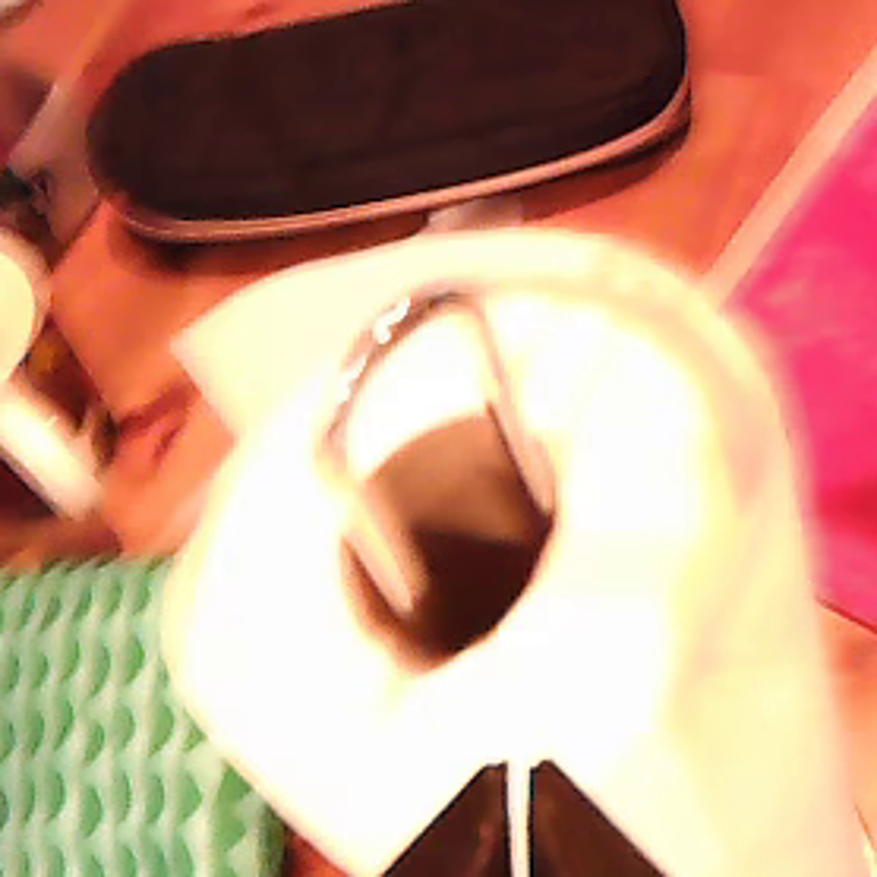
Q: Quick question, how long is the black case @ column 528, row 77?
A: 0.232 metres
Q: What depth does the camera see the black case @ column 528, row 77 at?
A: 0.536 metres
